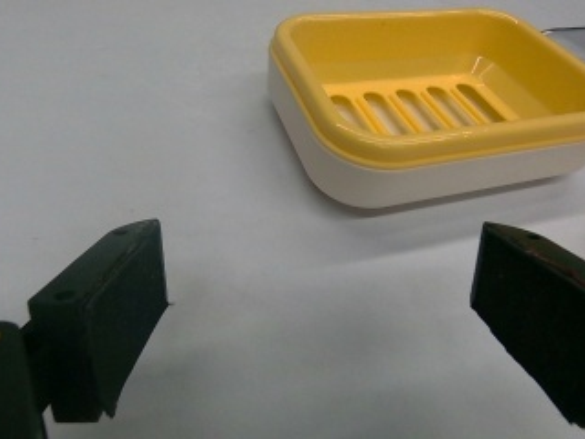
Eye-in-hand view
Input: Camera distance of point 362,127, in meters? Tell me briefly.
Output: From where the picture was taken, point 362,127 is about 0.176 m away.
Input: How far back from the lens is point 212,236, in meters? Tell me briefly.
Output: In camera coordinates, point 212,236 has a depth of 0.138 m.
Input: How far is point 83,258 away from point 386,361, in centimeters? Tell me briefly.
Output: In the real scene, point 83,258 and point 386,361 are separated by 8.7 cm, point to point.
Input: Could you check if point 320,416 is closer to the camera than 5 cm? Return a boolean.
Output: false
